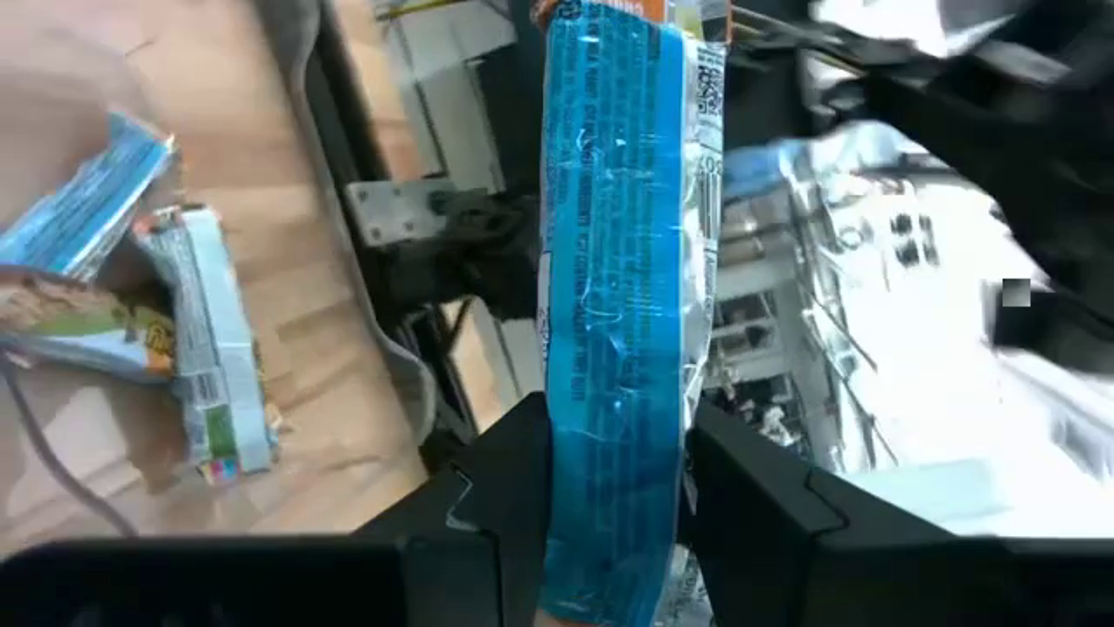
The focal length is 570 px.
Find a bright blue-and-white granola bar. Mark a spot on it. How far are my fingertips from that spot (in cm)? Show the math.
Where the fingertips would meet: pixel (614, 416), depth ≈ 11.0 cm
Bright blue-and-white granola bar: pixel (610, 246), depth ≈ 9.6 cm
Forward = object depth − fingertip depth = 9.6 − 11.0 = -1.4 cm
Right of the fingertips ≈ -0.2 cm
Down from the fingertips ≈ -3.1 cm
Distance = √(forward² + right² + down²) = √((-1.4)² + (-0.2)² + (-3.1)²) = 3.4 cm
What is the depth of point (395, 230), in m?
0.451
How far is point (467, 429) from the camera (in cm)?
48.9
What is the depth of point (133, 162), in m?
0.261
